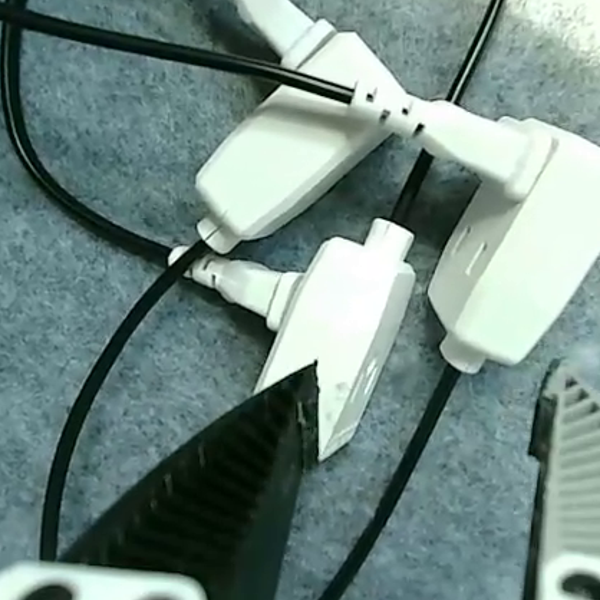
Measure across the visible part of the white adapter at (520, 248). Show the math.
Real size ≈ 5.4 cm
Endpoints: (447, 359), (590, 143)
Size in pixels = √((590 − 447)² + (359 − 143)²) = 259 px
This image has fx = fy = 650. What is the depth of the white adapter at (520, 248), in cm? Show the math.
Depth = focal length × real size / size in pixels = 650 × 5.4 / 259 = 13.6 cm
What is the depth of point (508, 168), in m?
0.12
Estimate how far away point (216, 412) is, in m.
0.17
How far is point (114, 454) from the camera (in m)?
0.17
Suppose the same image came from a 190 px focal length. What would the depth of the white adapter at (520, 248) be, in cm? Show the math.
Depth = focal length × real size / size in pixels = 190 × 5.4 / 259 = 4.0 cm
